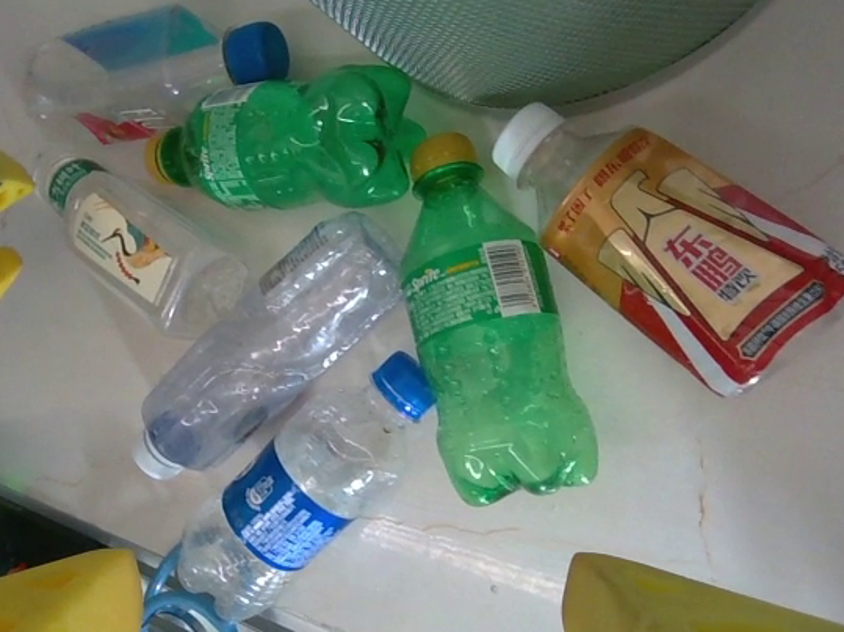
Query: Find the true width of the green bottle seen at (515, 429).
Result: 5.7 cm
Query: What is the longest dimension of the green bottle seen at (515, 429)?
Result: 15.6 cm
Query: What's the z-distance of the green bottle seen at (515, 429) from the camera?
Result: 23.0 cm
